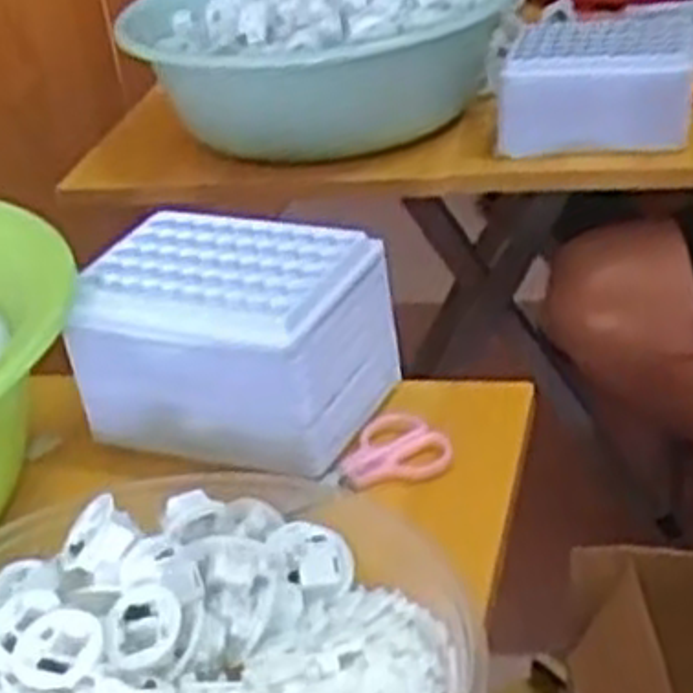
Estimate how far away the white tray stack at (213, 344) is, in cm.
62.1
